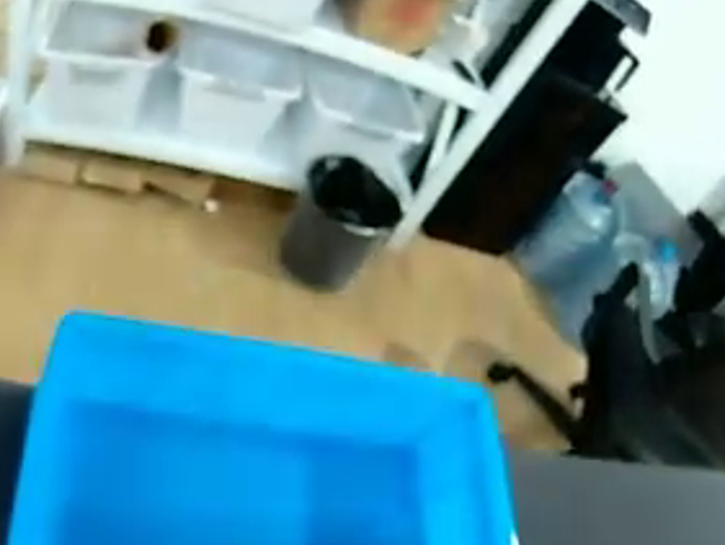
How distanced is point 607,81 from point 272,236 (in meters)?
1.09

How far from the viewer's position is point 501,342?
1.61m

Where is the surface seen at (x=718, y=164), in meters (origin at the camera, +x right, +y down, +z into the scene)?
(1.465, -0.531, 1.900)

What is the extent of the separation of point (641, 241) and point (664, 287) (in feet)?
0.55

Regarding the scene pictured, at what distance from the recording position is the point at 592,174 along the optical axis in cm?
177.7

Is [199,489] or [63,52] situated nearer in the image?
[199,489]

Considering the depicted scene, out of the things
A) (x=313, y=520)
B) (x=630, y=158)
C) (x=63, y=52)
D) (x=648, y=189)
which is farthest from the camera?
(x=630, y=158)

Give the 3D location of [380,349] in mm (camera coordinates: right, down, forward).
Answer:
(46, 195, 1370)

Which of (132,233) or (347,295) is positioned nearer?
(132,233)

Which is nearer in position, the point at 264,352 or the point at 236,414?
the point at 264,352

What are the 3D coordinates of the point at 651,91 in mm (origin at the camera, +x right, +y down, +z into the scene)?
(1020, -696, 1692)

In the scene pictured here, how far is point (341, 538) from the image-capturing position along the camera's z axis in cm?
27.4

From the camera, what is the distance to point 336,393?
0.27m

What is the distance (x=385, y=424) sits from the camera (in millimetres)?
303

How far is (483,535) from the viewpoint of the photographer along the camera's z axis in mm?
249

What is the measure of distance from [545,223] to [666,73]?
0.74 meters

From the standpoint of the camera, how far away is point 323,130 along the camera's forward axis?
1.31 metres

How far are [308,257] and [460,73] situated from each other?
1.957 feet

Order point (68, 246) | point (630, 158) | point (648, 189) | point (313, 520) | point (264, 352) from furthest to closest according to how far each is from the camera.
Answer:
1. point (630, 158)
2. point (648, 189)
3. point (68, 246)
4. point (313, 520)
5. point (264, 352)

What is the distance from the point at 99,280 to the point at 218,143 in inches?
17.51

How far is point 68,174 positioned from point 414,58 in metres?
0.91

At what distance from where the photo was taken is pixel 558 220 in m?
1.71

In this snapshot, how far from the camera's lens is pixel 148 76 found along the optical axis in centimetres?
114.4
